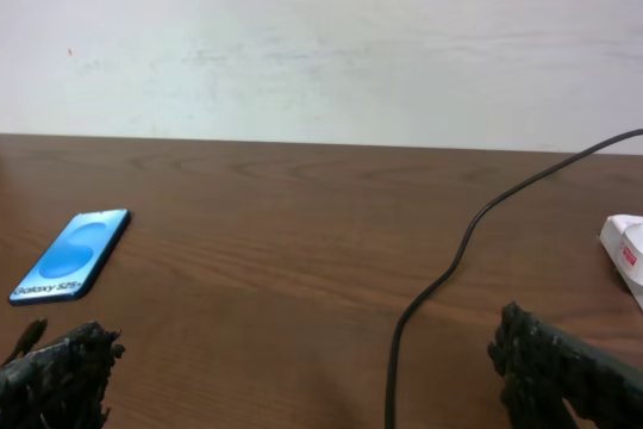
- How far apart sideways are the gripper tips and the phone at <58, 280>, and in what direction? In metres, please. Round it.
= left by 0.23
- tcp to the phone at <58, 280> along the approach axis, how far
In metres, please. Round it. Leave out the unit.
= 0.24
